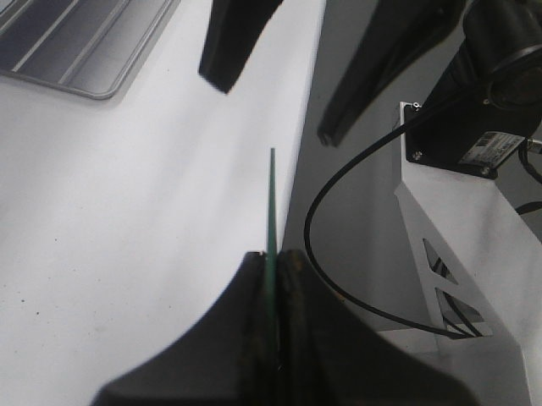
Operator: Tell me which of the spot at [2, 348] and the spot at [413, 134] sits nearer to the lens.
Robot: That would be the spot at [2, 348].
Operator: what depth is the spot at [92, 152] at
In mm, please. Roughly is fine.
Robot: The spot at [92, 152] sits about 363 millimeters away.
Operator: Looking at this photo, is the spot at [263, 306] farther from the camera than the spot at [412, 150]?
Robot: no
